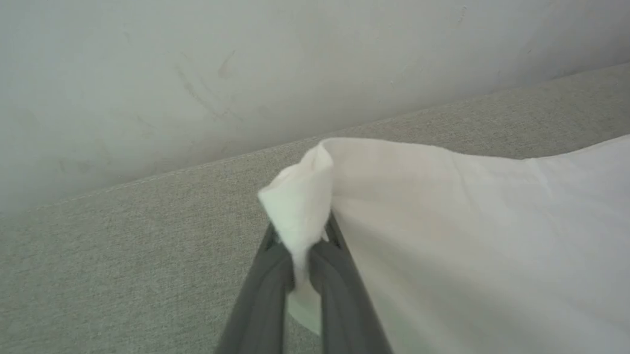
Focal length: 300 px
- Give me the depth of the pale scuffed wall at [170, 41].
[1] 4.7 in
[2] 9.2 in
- 2
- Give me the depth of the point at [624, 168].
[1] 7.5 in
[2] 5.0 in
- 1
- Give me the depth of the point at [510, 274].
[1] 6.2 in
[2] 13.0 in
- 1
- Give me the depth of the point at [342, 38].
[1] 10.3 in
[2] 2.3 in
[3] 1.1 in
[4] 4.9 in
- 1
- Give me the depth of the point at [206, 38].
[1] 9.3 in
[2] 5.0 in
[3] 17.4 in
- 1
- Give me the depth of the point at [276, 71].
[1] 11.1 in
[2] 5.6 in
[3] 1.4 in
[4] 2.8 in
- 1
